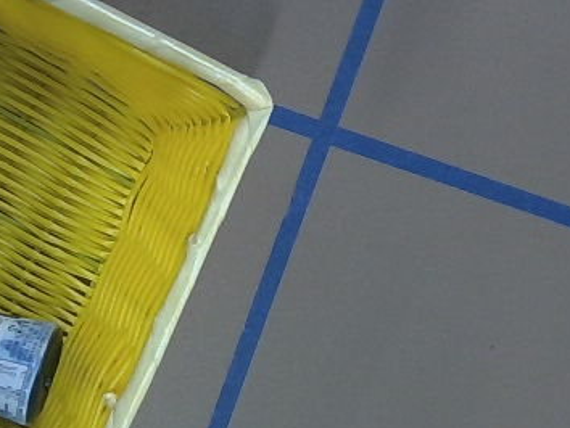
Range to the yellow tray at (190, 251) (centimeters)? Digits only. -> 31
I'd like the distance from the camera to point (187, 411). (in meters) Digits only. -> 0.39
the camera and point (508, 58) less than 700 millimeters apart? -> Yes.
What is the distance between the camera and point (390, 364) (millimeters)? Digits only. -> 403
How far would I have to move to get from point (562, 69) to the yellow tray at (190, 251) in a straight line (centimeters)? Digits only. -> 22
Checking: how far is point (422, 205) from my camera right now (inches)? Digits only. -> 16
